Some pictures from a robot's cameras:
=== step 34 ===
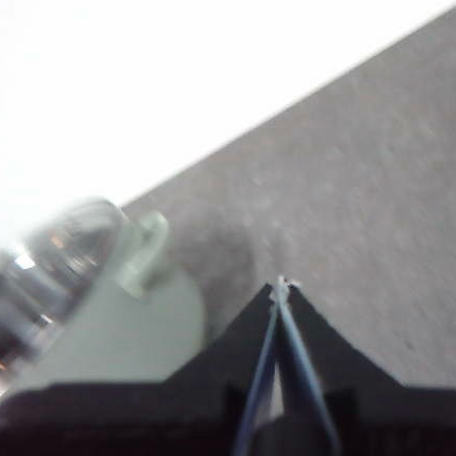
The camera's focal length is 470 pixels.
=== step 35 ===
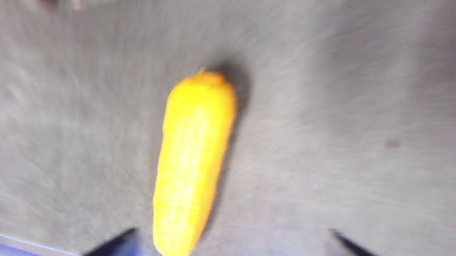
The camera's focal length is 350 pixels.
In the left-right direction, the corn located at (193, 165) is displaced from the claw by 2.8 centimetres to the left.
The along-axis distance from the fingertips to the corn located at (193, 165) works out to 9.9 centimetres.
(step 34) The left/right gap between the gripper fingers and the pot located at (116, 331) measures 11.7 centimetres to the left.
